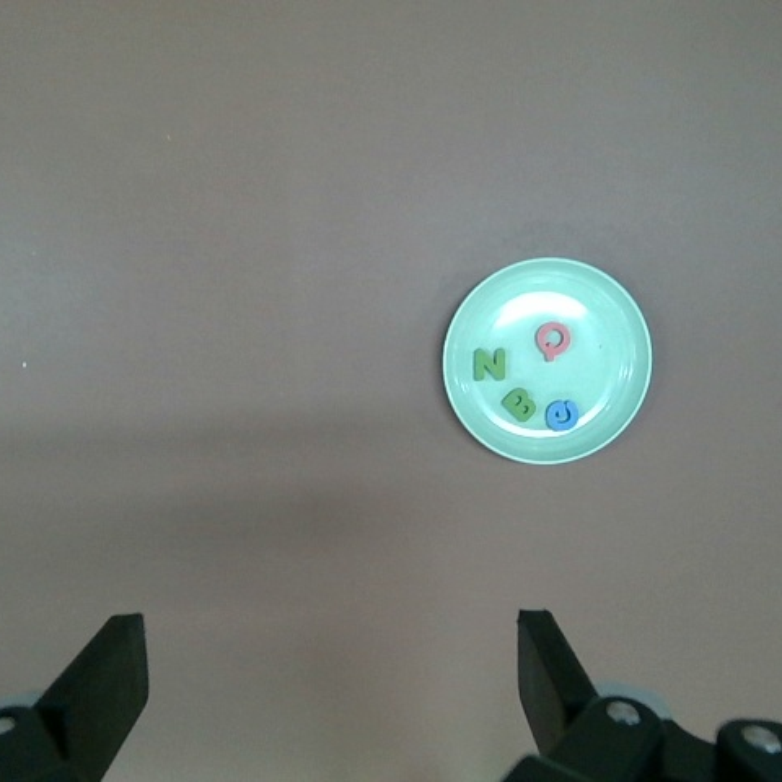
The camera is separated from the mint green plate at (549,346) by 62.1 centimetres.
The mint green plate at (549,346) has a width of 19.7 centimetres.
